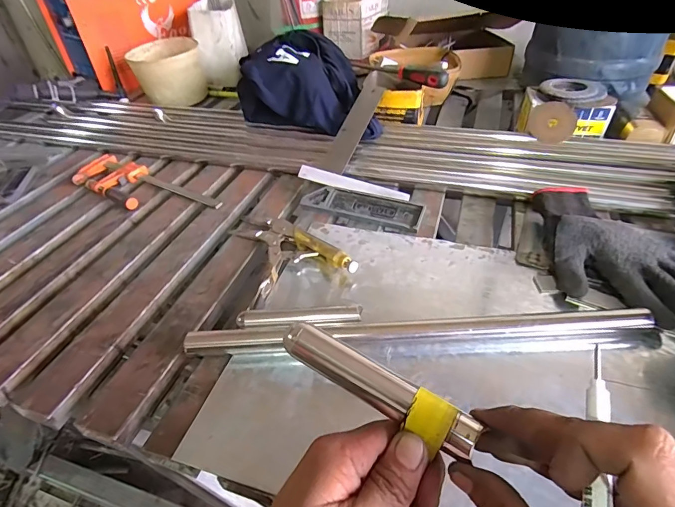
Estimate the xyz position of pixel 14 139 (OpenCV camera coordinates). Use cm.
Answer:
(-68.0, -24.0, 84.0)

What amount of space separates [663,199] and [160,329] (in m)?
0.683

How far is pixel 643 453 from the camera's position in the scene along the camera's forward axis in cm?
15.2

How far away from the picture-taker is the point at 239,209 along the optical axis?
2.054 feet

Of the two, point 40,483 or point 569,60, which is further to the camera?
point 40,483

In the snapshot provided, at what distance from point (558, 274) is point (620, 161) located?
0.299 meters

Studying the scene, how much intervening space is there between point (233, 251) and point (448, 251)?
0.935 ft

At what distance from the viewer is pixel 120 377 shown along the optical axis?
0.404 meters

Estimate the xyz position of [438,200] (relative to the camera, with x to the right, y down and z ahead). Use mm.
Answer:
(155, -82, 613)

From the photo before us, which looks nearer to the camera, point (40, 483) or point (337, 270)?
point (337, 270)

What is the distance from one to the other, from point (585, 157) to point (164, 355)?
67.0 centimetres

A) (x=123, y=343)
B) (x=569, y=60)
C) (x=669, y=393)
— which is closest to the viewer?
(x=669, y=393)

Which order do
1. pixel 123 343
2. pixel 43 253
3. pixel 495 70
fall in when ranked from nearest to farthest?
1. pixel 123 343
2. pixel 43 253
3. pixel 495 70

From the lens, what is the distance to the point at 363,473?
223 millimetres

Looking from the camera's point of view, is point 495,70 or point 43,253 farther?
point 495,70

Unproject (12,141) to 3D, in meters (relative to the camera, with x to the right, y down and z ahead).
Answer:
(-0.683, -0.235, 0.836)

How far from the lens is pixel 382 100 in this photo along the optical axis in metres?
0.727

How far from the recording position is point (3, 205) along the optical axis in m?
0.651

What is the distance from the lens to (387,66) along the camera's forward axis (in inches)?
35.20

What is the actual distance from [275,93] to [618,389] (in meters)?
0.658

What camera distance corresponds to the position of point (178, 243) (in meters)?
0.556

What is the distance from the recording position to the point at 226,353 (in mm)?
410

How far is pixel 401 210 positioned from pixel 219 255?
260 mm
